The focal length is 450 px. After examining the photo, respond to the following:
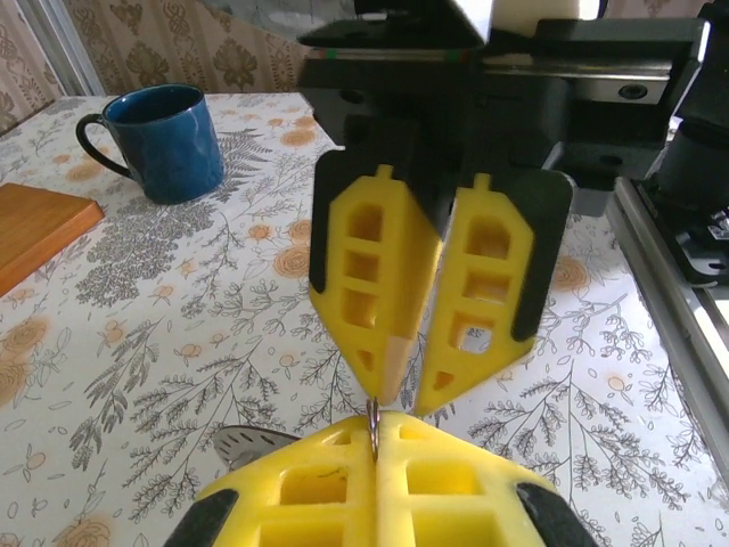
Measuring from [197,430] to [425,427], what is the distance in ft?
0.700

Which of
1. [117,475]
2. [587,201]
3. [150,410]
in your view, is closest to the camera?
[587,201]

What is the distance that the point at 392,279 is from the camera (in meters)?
0.115

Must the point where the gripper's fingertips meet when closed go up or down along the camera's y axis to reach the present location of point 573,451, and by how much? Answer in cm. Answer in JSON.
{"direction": "down", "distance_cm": 6.0}

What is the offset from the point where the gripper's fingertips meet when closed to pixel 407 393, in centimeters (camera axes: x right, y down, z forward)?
(2.1, 3.7, 17.1)

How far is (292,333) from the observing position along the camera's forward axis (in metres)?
0.304

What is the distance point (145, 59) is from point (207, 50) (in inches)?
4.22

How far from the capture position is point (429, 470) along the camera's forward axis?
0.072 metres

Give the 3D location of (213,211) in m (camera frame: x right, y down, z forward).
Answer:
(-0.146, -0.059, 0.417)

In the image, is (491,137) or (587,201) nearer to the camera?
(491,137)

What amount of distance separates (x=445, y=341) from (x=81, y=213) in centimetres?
40.5

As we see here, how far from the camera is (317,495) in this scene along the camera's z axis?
0.074 meters

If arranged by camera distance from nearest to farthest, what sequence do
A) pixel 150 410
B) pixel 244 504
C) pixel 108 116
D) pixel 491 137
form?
pixel 244 504 → pixel 491 137 → pixel 150 410 → pixel 108 116

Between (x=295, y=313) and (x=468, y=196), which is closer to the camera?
(x=468, y=196)

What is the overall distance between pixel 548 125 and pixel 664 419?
0.222m

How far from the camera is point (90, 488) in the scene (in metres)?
0.235

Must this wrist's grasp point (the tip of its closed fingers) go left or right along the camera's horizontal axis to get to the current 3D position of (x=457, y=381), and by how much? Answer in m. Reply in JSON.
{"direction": "right", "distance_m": 0.021}

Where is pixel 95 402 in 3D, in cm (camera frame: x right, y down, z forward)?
(-17.0, 8.0, 27.3)

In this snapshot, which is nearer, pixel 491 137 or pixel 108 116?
pixel 491 137

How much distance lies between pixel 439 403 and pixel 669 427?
198 millimetres

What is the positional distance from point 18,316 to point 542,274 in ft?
1.256

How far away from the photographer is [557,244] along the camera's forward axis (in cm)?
9.9

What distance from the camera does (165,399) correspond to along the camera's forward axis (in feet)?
0.892

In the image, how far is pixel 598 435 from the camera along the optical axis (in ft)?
0.785

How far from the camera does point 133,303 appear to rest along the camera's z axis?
1.094 ft

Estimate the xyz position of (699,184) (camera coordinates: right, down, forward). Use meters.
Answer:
(0.258, -0.070, 0.342)

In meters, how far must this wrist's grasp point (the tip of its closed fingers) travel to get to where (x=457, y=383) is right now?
0.029
